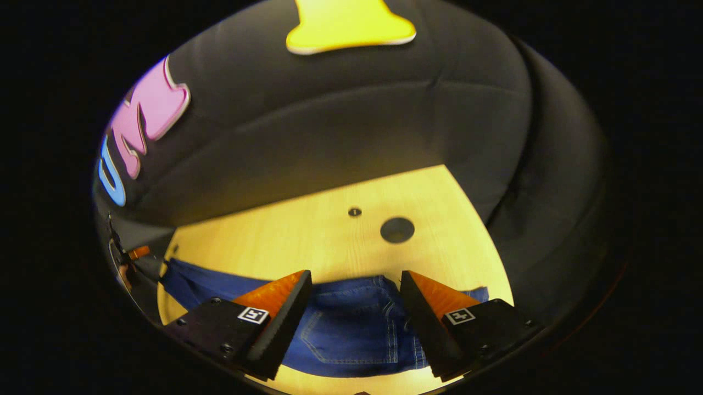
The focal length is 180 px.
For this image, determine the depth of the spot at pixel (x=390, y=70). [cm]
17.9 cm.
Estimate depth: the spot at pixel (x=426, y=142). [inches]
That's 11.8 in.
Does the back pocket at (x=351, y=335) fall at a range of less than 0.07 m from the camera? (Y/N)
N
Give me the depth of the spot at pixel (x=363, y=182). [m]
Close to 0.397 m.
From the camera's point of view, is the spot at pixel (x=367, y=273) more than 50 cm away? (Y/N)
N
